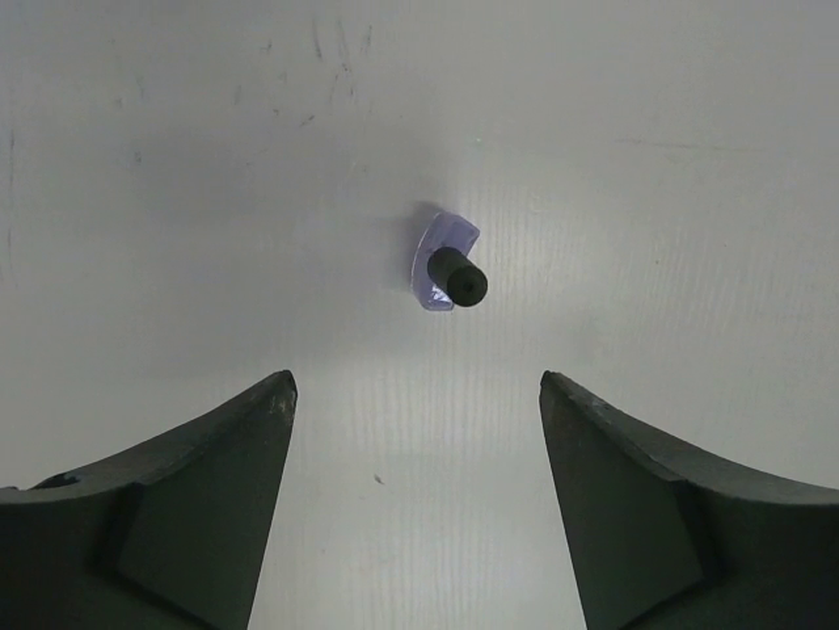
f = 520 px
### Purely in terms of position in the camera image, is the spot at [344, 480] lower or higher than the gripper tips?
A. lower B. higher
A.

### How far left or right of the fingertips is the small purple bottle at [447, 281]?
10 mm to the right.

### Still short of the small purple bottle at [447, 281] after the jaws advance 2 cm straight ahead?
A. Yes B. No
A.

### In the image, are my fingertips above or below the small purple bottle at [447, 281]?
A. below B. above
A.

